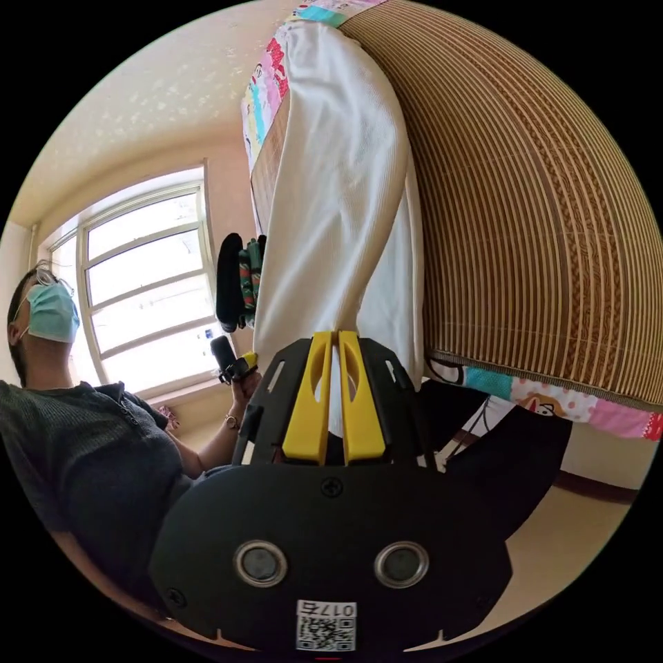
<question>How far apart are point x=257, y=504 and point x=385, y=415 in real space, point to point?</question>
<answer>5.4 cm.</answer>
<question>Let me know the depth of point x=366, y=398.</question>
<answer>7.8 cm.</answer>
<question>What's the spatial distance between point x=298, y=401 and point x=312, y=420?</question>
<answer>1.1 cm.</answer>
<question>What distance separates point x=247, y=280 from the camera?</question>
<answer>66.8 cm.</answer>
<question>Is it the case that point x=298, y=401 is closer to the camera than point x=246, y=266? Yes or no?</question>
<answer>Yes.</answer>
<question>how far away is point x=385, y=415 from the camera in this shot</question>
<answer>7.0 cm.</answer>
